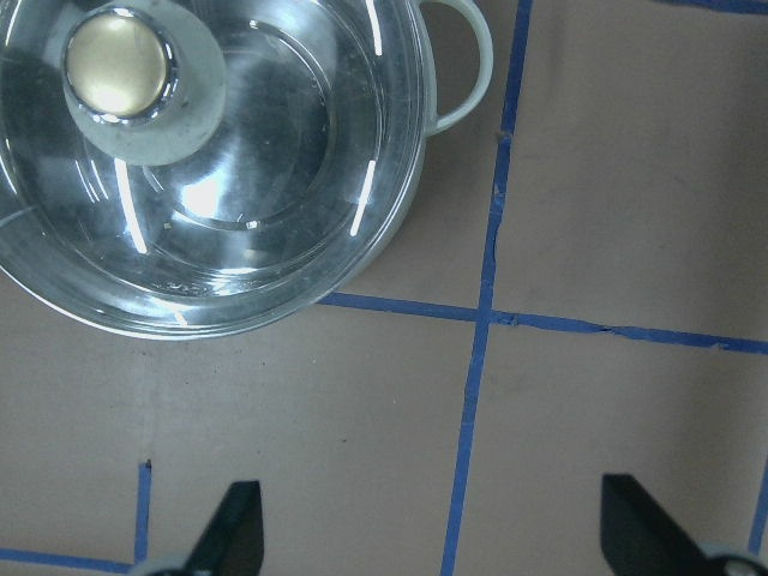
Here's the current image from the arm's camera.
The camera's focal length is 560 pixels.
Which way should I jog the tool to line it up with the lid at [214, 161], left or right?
Left.
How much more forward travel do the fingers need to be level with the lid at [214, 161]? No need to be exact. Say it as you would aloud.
Two hundred twenty millimetres.
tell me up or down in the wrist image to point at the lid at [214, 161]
Up.
